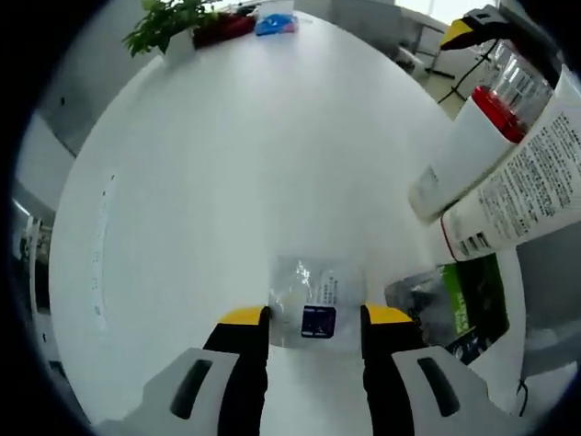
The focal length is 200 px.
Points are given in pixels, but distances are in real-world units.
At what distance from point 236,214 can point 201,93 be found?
11.07 inches

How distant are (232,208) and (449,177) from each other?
0.183 metres

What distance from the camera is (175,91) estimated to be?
318 mm

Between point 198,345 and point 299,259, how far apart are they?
0.405 feet

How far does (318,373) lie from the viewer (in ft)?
0.380

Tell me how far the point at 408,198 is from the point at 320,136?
11.4cm

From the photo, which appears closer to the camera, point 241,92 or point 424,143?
point 424,143

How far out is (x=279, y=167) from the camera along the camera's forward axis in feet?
0.621

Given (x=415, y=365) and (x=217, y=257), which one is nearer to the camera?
(x=415, y=365)

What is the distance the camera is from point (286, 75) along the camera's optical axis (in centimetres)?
26.7

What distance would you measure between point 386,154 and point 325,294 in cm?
15.6

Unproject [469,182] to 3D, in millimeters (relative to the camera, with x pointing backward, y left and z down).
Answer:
(-82, -111, -24)

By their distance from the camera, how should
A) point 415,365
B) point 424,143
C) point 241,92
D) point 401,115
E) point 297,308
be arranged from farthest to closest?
point 241,92 > point 401,115 > point 424,143 > point 297,308 > point 415,365

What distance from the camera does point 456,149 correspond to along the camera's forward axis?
0.275ft

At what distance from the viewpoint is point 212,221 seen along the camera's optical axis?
175mm

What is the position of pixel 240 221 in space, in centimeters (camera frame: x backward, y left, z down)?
(-17.2, 4.5, 0.3)

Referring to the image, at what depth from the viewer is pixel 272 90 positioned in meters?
0.250

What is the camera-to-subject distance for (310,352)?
12.4 cm

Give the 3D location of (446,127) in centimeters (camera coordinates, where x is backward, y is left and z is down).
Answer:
(-19.6, -22.6, -13.9)

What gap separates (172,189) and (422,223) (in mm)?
269

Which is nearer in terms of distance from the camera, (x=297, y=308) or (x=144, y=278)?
(x=297, y=308)

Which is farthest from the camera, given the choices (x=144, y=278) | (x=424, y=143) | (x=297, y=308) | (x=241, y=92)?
(x=241, y=92)

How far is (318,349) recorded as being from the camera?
0.110 meters
